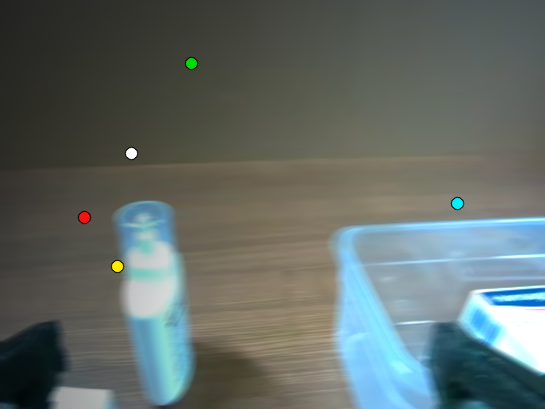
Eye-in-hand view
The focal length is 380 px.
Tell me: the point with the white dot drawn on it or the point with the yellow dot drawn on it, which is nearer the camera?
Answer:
the point with the yellow dot drawn on it
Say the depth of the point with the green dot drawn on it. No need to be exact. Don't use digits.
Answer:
twenty-one inches
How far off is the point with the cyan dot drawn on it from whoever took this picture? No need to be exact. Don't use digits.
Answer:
twenty inches
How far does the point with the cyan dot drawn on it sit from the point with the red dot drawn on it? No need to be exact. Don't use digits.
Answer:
nineteen inches
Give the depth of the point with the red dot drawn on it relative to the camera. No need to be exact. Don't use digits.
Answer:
eighteen inches
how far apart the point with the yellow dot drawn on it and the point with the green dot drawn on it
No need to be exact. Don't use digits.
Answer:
twelve inches
